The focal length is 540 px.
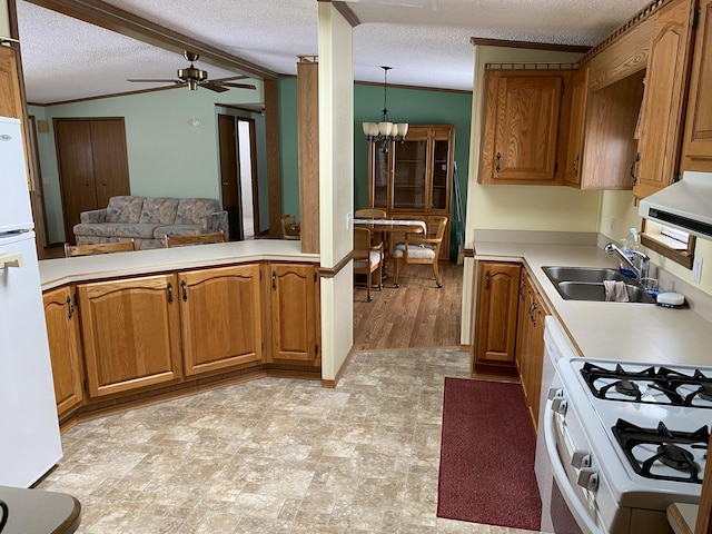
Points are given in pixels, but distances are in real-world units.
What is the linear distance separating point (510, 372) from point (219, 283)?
2.02 meters

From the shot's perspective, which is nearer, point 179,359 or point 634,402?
point 634,402

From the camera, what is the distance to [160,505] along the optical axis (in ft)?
7.57

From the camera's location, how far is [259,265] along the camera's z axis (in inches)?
135

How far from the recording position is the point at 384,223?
20.3 ft

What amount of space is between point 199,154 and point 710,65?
7415 mm

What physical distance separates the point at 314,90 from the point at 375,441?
2.11 m

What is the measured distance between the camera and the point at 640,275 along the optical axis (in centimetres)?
272

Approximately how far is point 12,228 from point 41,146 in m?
7.32

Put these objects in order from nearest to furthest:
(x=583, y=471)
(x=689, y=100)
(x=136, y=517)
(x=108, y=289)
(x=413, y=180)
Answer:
(x=583, y=471)
(x=689, y=100)
(x=136, y=517)
(x=108, y=289)
(x=413, y=180)

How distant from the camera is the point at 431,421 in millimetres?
3074

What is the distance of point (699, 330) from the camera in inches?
81.4

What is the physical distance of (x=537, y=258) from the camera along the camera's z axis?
335 centimetres

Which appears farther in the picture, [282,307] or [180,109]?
[180,109]

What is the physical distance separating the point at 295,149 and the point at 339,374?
470 cm

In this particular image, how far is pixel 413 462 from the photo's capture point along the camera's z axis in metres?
2.65

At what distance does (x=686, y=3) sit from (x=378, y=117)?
6069mm

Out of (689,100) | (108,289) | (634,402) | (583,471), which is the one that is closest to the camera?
(583,471)

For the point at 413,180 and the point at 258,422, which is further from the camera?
the point at 413,180

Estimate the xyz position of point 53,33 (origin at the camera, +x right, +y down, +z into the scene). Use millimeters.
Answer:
(-2429, -1874, 4305)

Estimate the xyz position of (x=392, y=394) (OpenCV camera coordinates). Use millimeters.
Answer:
(230, 812, 3412)

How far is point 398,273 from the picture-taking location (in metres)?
6.87

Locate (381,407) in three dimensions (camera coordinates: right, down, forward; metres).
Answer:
(0.15, 0.85, 3.23)
